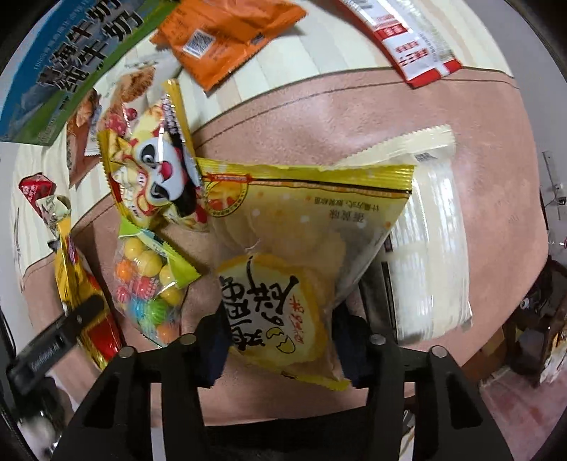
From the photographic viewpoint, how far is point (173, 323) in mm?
113

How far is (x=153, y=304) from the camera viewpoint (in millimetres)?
108

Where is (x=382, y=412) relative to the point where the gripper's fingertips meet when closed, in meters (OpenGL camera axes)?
(0.026, -0.011, 0.089)

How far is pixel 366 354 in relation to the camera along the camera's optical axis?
0.067 meters

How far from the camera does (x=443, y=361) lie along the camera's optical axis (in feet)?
0.177

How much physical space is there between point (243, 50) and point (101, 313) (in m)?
0.197

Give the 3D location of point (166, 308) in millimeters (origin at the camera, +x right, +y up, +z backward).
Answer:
(-66, -41, -110)

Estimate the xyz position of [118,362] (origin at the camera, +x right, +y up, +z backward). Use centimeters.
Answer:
(-6.1, -4.6, -5.4)

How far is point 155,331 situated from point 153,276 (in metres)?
0.037

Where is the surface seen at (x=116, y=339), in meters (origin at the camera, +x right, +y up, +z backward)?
(-0.131, -0.081, -0.122)

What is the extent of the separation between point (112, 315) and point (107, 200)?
9.0cm

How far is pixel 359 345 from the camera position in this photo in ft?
0.230

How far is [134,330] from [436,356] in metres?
0.186

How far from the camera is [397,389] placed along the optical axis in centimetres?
4.7

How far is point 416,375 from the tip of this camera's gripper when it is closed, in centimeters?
8.8

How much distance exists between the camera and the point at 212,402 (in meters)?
0.125

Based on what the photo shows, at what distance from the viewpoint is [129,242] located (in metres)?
0.107

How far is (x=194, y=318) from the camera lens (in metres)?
0.115

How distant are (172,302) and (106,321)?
3.09 inches
